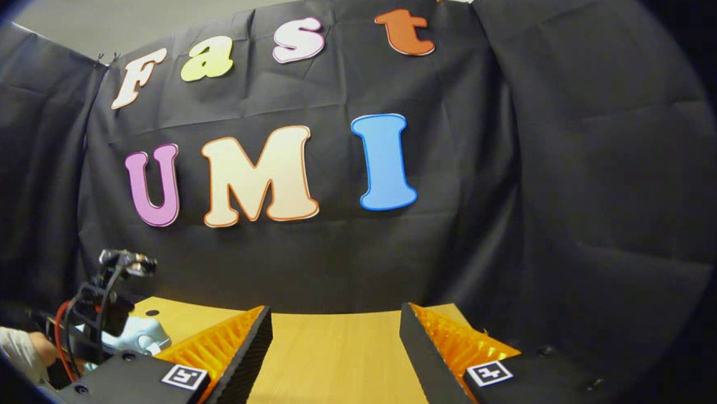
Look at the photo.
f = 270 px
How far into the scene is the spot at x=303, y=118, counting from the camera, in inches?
Around 31.3 inches.

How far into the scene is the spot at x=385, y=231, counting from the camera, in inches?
Around 30.7 inches.

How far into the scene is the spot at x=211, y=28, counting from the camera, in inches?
Around 31.3 inches.

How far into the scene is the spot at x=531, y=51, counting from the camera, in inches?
Around 24.1 inches.

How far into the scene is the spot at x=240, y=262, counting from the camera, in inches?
Around 30.5 inches.

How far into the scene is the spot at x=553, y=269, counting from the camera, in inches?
Around 25.5 inches.

